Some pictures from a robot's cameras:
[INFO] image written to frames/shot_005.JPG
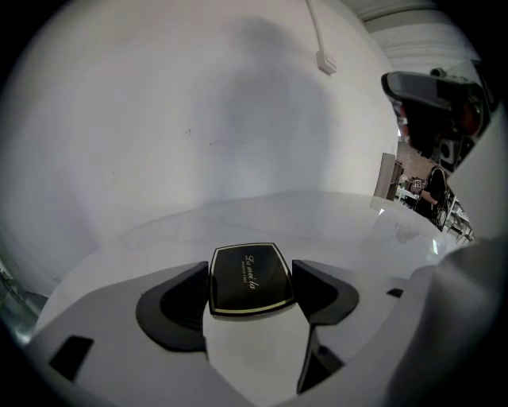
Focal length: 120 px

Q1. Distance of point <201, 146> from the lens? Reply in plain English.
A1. I'd estimate 29.9 cm.

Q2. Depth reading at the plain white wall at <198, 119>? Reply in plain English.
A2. 26.4 cm from the camera.

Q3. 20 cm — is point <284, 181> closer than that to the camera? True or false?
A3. false

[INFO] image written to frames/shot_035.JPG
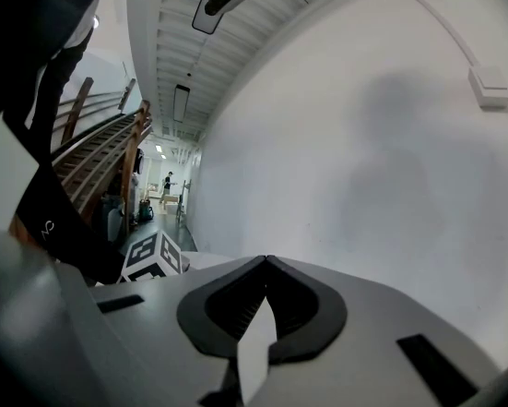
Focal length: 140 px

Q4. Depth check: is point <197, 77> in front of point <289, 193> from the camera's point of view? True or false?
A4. false

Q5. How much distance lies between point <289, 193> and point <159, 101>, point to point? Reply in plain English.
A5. Around 338.6 cm.

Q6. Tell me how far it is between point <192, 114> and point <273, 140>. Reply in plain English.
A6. Best guess: 302.8 cm.

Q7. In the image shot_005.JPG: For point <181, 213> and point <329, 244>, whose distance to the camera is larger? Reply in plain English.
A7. Farther: point <181, 213>

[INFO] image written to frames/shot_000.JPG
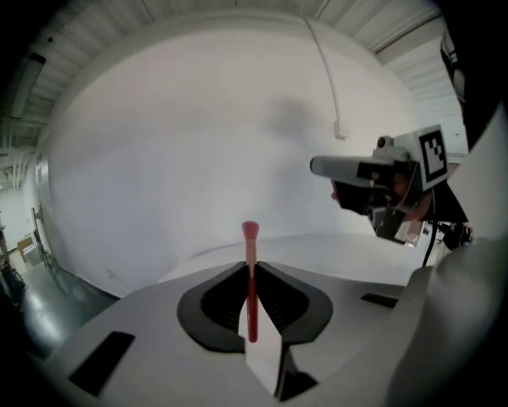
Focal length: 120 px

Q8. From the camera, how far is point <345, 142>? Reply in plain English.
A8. That's 54.4 cm.

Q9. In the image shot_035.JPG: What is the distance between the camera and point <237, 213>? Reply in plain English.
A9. Point <237, 213> sits about 96.4 cm away.

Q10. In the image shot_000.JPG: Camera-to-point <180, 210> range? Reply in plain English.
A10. 54.5 cm.

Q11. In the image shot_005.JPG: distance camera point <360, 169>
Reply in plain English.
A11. Roughly 58.8 cm.

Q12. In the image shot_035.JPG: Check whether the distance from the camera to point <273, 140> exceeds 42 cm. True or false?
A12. true

